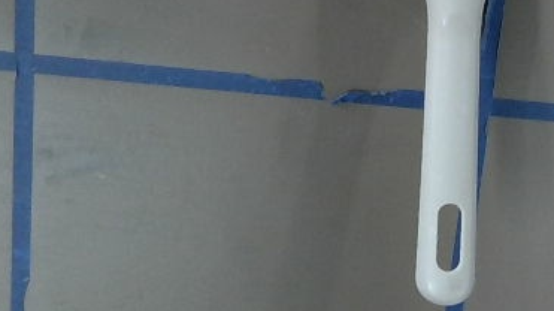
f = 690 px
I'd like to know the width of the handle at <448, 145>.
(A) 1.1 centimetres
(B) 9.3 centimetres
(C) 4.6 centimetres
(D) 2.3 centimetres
D

